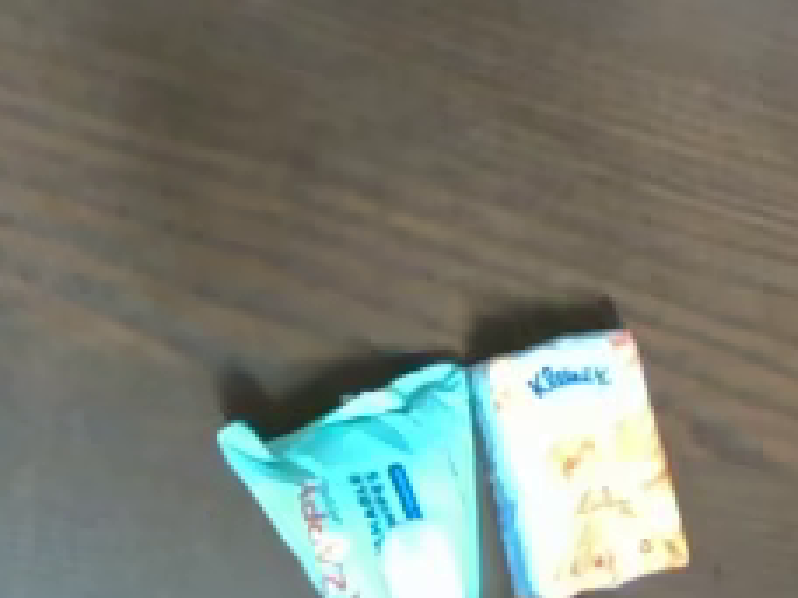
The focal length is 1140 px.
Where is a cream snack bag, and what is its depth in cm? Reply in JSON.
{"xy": [579, 459], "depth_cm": 33.7}
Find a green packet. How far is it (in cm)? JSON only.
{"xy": [362, 480], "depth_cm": 31.6}
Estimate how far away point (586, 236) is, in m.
0.387
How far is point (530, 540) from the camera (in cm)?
33.0
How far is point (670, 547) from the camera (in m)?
0.343
